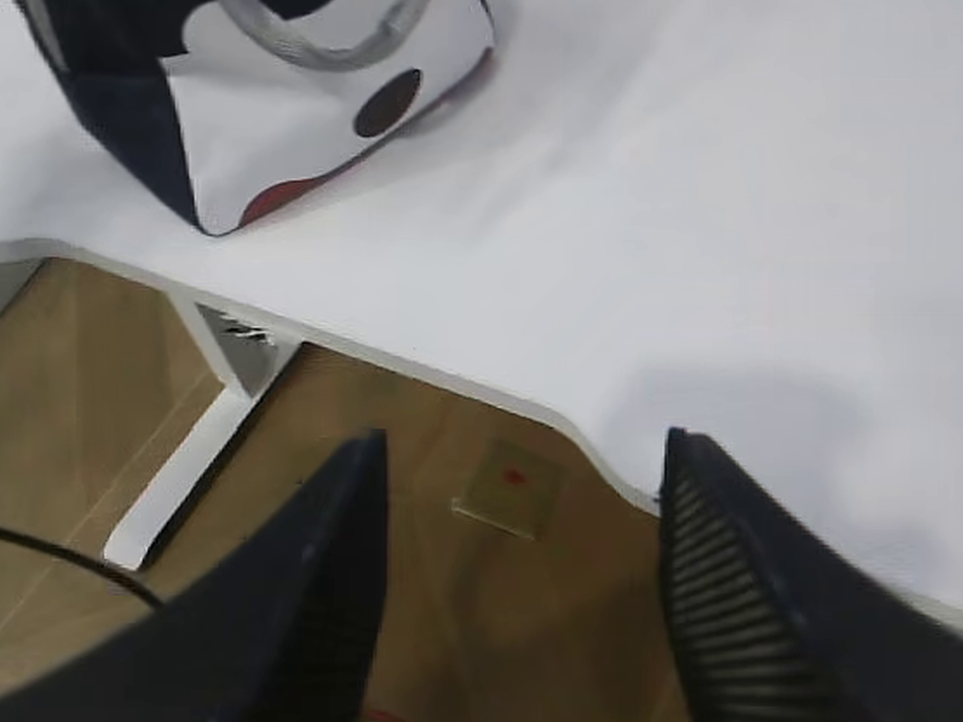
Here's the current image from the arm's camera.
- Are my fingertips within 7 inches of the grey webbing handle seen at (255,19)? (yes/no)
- no
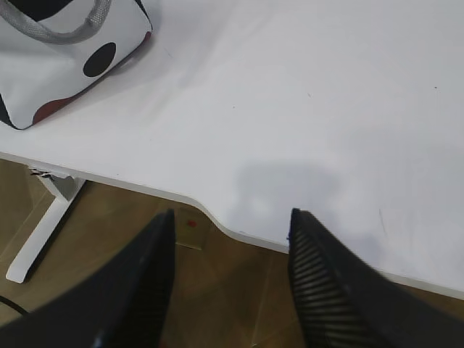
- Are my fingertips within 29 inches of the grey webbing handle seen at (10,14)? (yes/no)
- yes
